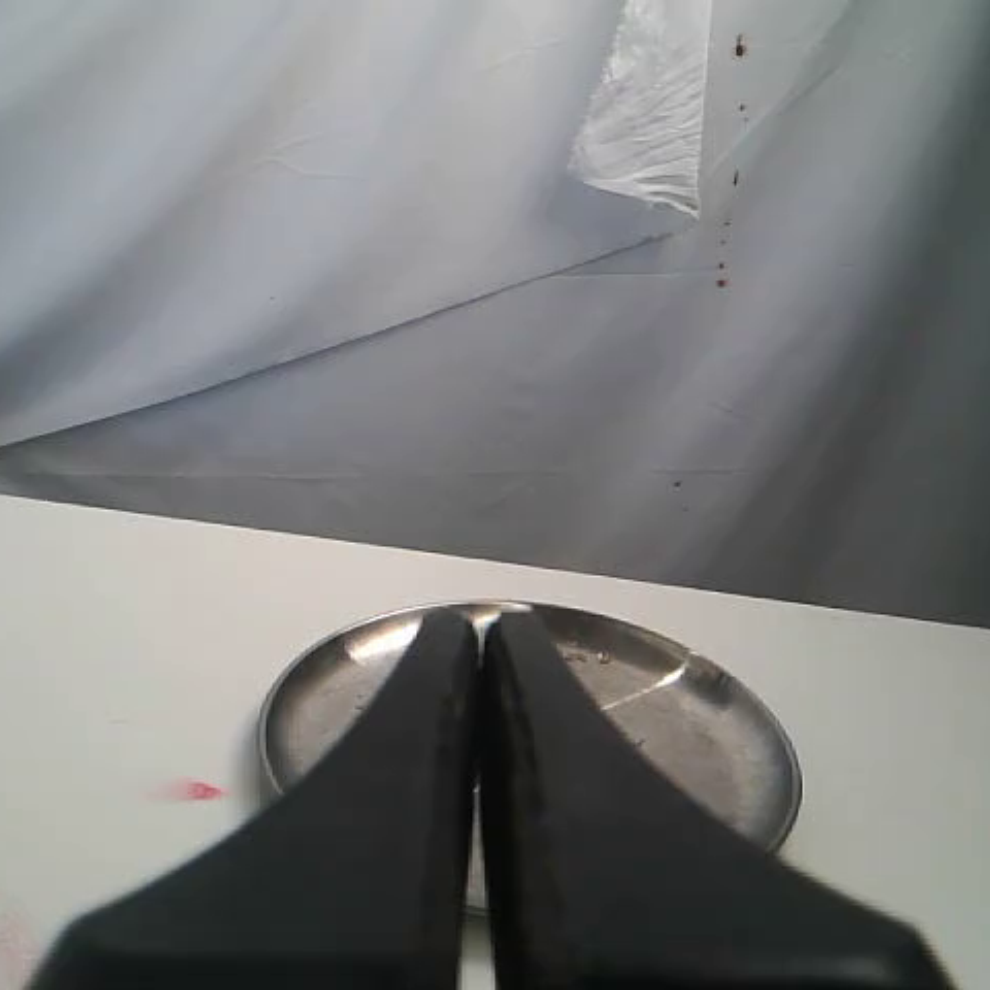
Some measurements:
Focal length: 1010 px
1. How far ahead, along the approach direction, is the plate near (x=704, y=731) from the gripper fingers in inches? Tell me briefly.
Looks like 13.6 in.
2. With respect to the gripper, is the plate located on the left or on the right? Answer in a sentence.
I'd say right.
